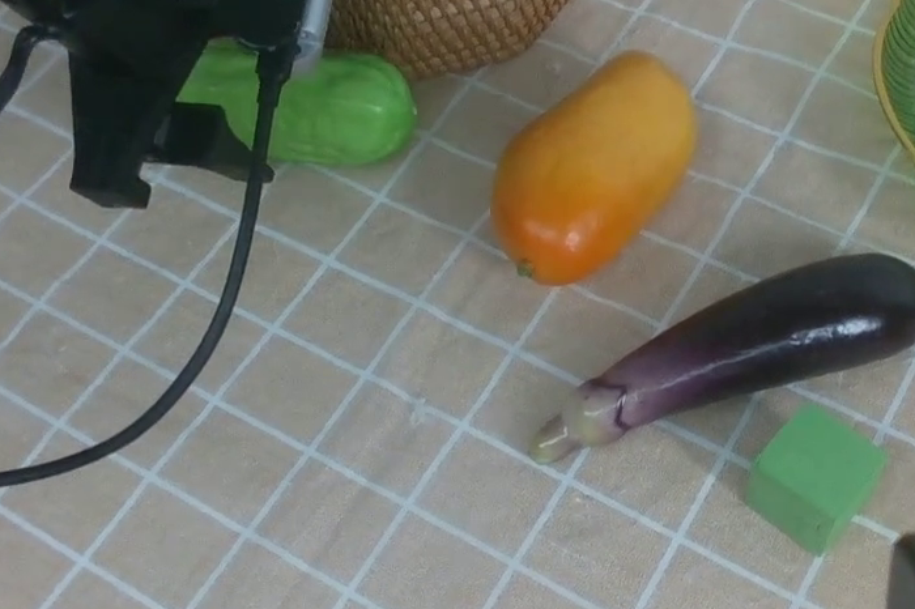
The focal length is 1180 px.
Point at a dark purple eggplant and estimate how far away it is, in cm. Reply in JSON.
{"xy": [833, 315], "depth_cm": 45.2}
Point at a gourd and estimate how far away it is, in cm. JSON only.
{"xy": [595, 161], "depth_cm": 47.9}
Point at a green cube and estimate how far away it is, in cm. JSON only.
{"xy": [821, 461], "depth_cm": 41.9}
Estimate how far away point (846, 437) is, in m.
0.424
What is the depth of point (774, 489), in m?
0.424
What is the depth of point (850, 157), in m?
0.538
